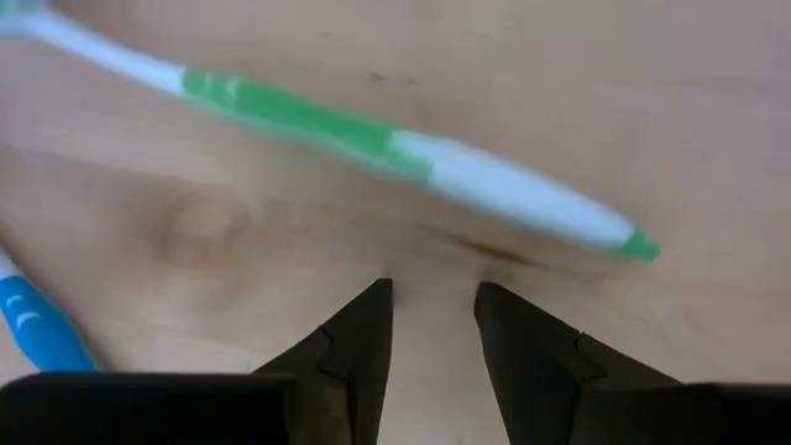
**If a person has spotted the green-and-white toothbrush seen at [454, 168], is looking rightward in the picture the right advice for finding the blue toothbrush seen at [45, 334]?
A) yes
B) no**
B

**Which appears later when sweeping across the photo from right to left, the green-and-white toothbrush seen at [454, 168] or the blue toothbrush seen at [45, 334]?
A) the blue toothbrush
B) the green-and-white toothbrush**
A

